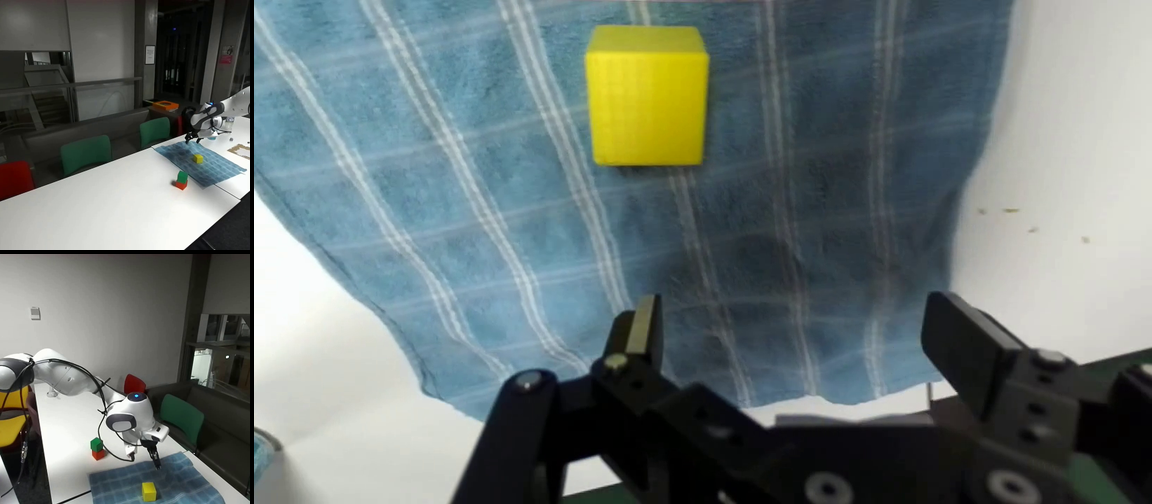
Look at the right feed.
### Report the depth value at the block at (648, 105). Report lengths in centimeters. Reply in plain English.
About 20.2 cm from the camera.

### Let me check the distance from the block at (648, 105) to the checked towel at (485, 209). Report lengths in centimeters. Reply in plain English.
Roughly 14.0 cm in a straight line.

### Tell me how far into the scene the spot at (393, 287) sits, measured from the camera. Report lengths in centimeters. Reply in plain English.
About 31.8 cm.

### I want to know how far the spot at (641, 179) is from the camera. Report lengths in centimeters. Reply in plain English.
About 28.3 cm.

